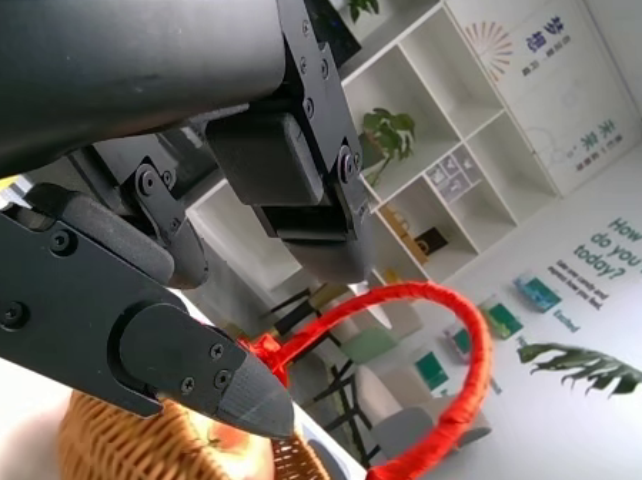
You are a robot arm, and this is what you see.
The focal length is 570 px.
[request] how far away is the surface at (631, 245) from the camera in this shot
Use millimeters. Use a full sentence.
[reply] From the lens, the surface at (631, 245) is about 3420 mm away.
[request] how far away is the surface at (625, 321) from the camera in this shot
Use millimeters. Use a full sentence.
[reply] From the lens, the surface at (625, 321) is about 3082 mm away.
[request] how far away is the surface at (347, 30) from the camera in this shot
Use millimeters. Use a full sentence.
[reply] From the lens, the surface at (347, 30) is about 3675 mm away.
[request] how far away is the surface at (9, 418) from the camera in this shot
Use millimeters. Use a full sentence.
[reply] From the lens, the surface at (9, 418) is about 295 mm away.
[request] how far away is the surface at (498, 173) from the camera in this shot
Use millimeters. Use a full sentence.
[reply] From the lens, the surface at (498, 173) is about 4272 mm away.
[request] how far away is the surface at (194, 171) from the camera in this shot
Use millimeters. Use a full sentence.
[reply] From the lens, the surface at (194, 171) is about 3877 mm away.
